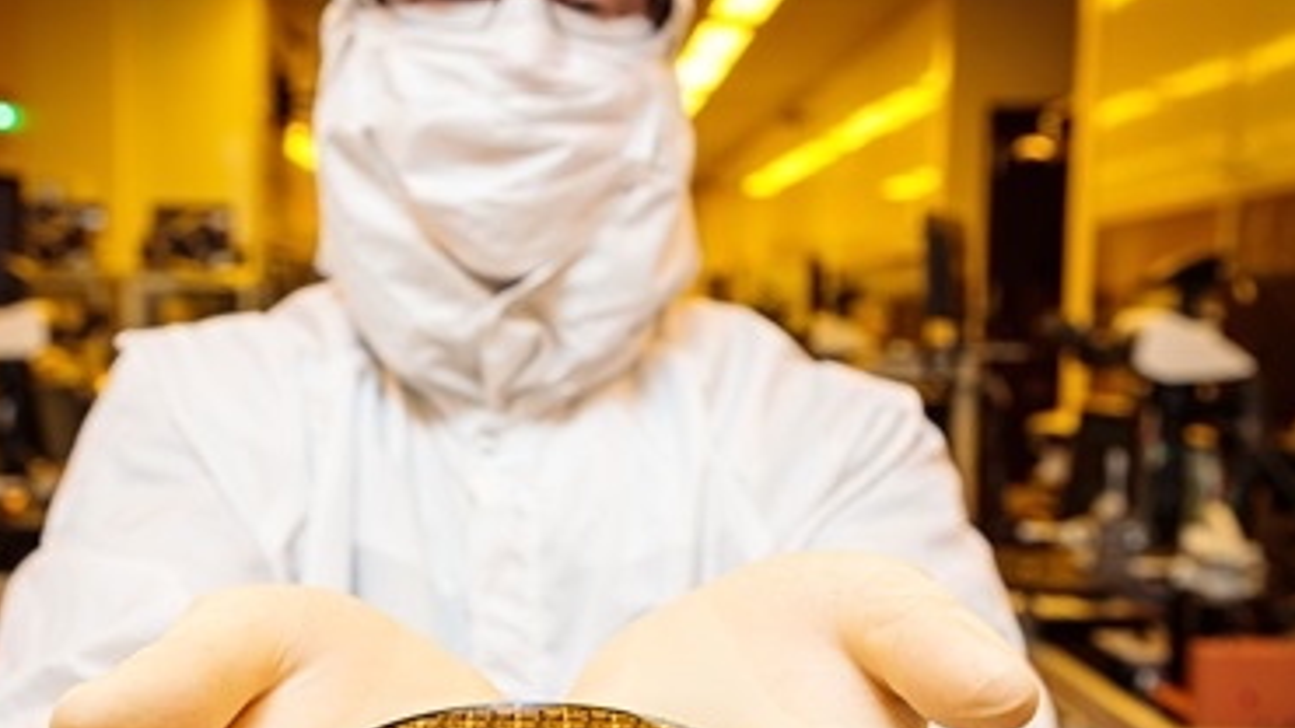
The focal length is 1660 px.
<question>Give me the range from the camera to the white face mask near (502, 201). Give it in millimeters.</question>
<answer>Approximately 657 millimeters.</answer>
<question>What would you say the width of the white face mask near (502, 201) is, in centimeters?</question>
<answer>Approximately 18.4 centimeters.</answer>
